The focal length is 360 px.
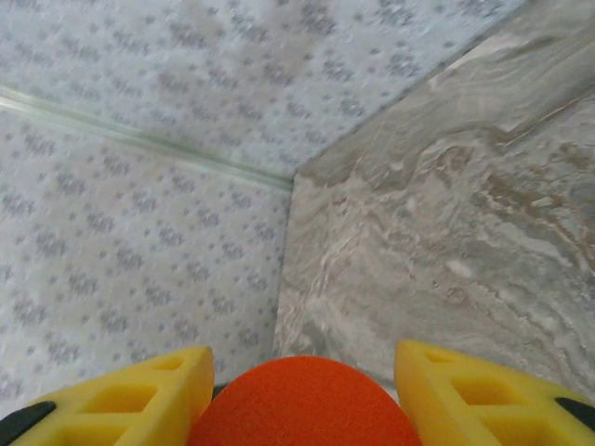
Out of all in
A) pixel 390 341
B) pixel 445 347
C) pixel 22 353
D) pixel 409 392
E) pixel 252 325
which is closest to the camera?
pixel 409 392

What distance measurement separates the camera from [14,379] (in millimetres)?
573

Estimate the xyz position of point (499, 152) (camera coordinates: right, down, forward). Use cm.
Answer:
(19.5, -6.9, 35.0)

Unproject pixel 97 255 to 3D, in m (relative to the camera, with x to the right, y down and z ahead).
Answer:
(-0.370, 0.060, 0.663)

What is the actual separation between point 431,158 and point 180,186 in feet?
1.704

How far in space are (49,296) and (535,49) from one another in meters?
0.766

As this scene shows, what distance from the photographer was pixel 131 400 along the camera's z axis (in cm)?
7.2

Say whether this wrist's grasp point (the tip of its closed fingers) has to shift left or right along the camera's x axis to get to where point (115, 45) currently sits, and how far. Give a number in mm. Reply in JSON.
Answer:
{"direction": "left", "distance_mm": 256}

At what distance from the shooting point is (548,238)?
0.955 feet

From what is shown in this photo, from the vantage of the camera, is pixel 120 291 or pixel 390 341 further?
pixel 120 291

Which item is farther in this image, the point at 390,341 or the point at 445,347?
the point at 390,341

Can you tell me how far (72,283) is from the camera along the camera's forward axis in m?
0.636

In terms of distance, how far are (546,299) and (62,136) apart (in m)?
0.782

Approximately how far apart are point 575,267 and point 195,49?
49.3cm

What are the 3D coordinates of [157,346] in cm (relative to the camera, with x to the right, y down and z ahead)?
(-26.4, 23.0, 67.6)

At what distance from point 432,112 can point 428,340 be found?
0.272 m

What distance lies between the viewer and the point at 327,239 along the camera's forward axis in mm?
615

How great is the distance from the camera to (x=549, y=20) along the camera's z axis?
334mm

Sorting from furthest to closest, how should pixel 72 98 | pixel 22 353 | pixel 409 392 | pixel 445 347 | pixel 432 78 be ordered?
pixel 72 98 > pixel 22 353 > pixel 432 78 > pixel 445 347 > pixel 409 392

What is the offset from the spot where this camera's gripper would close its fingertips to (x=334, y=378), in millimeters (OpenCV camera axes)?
(7, 0, -11)

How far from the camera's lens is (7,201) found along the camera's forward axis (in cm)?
61.9

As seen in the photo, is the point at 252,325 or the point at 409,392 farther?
the point at 252,325

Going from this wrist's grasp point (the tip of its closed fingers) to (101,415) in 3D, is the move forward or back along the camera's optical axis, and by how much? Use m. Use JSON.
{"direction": "back", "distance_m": 0.033}

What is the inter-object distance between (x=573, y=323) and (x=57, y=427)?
31.6cm

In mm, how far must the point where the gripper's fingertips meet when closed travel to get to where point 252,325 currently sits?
701

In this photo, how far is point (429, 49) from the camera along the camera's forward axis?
0.441 m

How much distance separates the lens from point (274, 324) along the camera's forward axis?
785 millimetres
